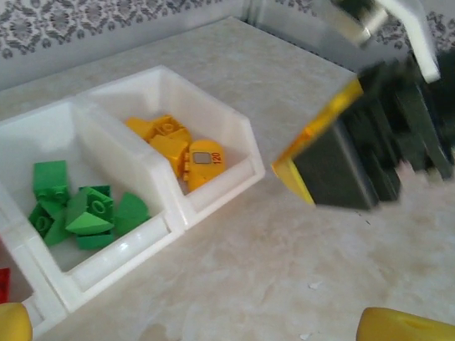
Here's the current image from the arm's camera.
I'm about to grab the green brick near (50, 179). How wide is it, in centimeters?
3.4 centimetres
Camera-to-green brick near (50, 179) range, in centimeters?
32.3 centimetres
